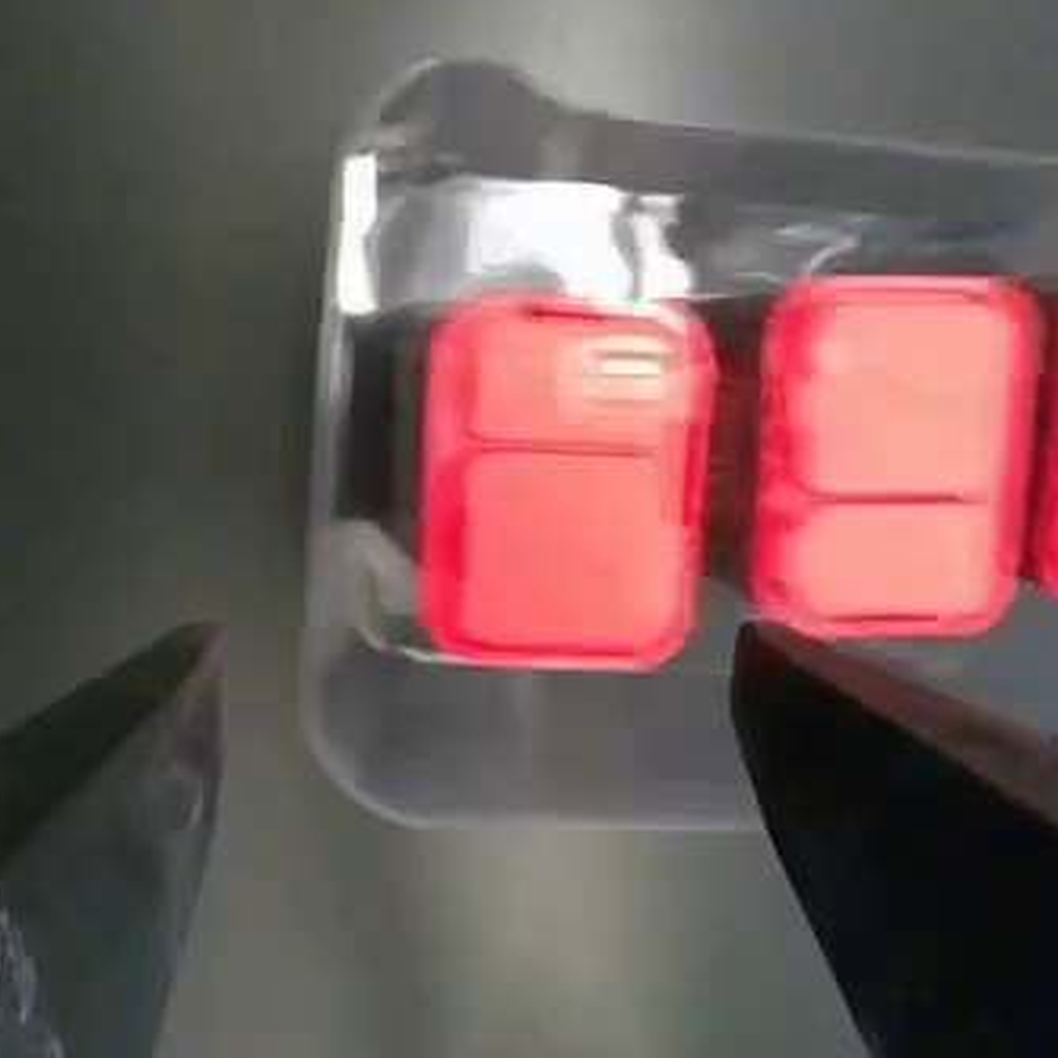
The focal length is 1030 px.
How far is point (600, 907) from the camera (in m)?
0.284
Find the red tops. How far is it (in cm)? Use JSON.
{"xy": [555, 489], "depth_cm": 17.7}
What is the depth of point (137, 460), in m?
0.257
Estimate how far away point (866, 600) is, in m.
0.184
